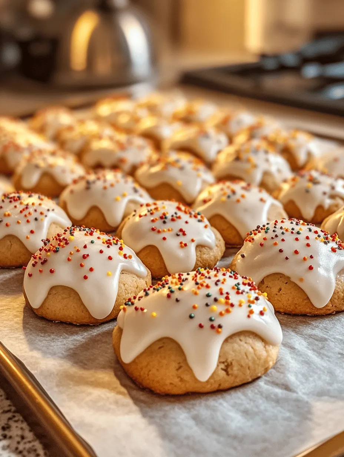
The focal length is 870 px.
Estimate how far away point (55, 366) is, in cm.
29.0
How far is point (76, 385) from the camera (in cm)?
28.0
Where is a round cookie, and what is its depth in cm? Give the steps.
Location: (197, 333)
Opposite edges: (113, 343), (278, 324)
Size in the image = √((278 - 113)² + (343 - 324)²) = 166 px
True size ≈ 5.4 cm
Distance = focal length × true size / size in the image = 870 × 5.4 / 166 = 28.3 cm
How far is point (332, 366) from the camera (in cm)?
28.7
